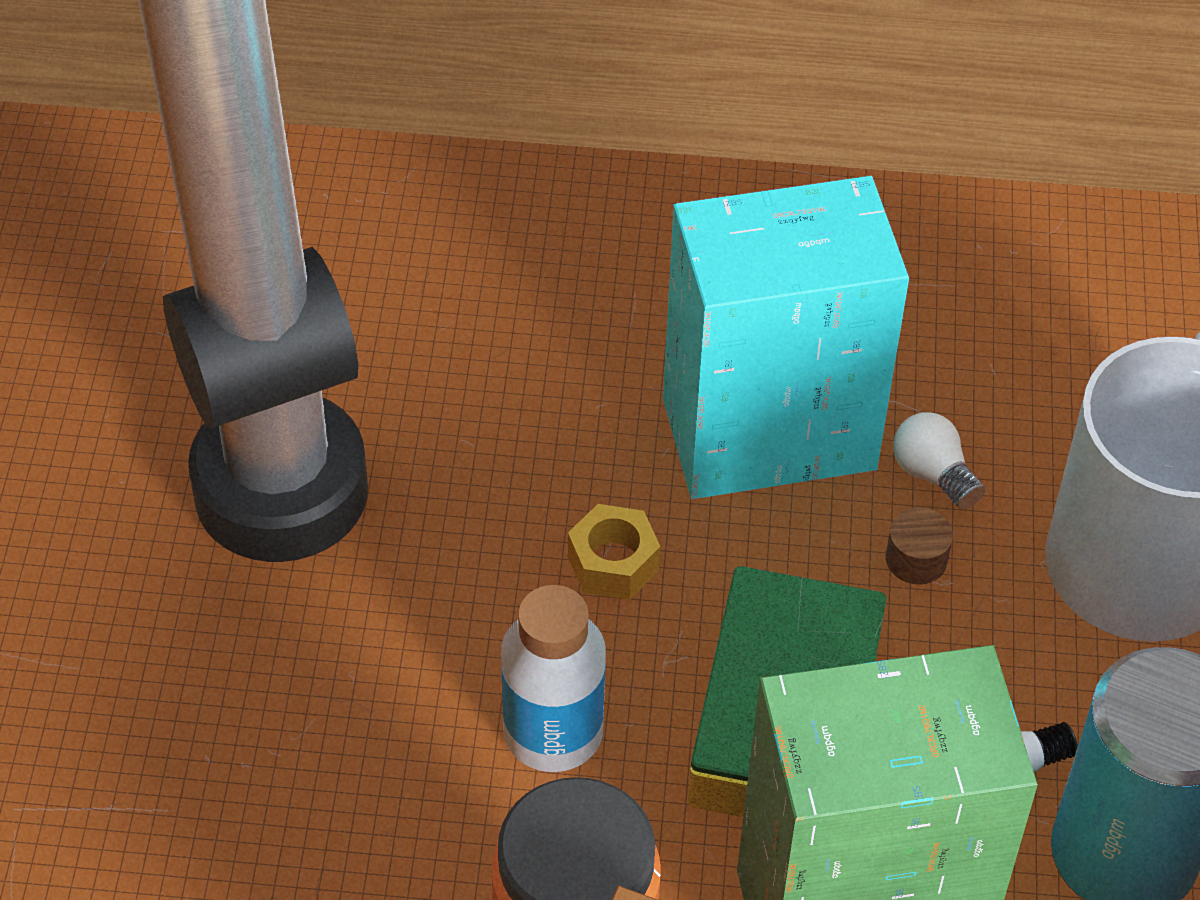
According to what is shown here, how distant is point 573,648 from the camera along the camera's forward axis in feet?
3.733

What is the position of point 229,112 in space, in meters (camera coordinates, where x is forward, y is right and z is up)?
(1.068, -0.149, 0.136)

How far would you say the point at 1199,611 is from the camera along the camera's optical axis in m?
1.235

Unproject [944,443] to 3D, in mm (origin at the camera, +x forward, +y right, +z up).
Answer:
(1280, 167, 3)

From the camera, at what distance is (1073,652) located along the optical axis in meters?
1.243

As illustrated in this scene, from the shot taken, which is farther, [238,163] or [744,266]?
[744,266]

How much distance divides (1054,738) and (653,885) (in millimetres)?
250

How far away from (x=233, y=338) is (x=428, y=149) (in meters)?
0.303

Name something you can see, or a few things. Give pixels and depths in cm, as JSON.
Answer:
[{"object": "nut", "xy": [618, 531], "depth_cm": 126.9}, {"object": "bottle", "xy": [553, 681], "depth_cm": 114.5}]

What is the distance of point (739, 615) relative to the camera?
1.206 meters

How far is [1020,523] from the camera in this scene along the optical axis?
1.288 m

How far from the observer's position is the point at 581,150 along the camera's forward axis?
1434 millimetres

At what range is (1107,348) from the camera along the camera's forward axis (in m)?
1.356

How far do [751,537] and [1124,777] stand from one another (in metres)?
0.264

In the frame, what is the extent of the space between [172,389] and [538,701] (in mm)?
294

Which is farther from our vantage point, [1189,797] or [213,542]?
[213,542]

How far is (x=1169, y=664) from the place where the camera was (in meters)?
1.095
